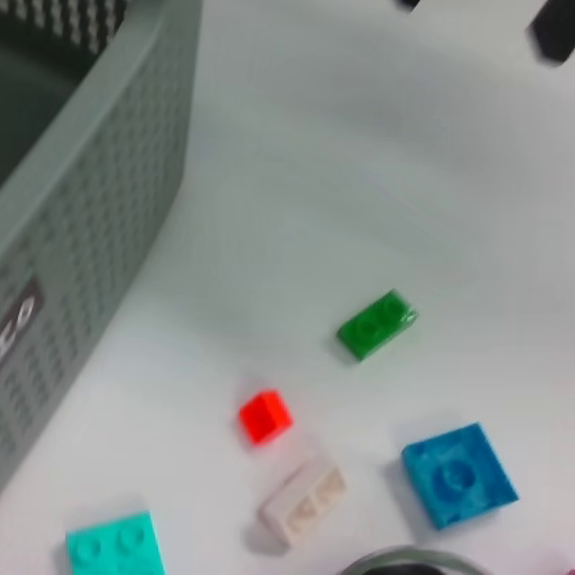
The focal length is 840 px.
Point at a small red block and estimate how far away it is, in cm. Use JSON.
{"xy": [265, 416], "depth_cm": 32.4}
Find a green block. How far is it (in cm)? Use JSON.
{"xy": [391, 315], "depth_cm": 35.1}
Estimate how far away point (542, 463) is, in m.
0.330
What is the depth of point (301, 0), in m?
0.457
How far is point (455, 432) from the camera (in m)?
0.329
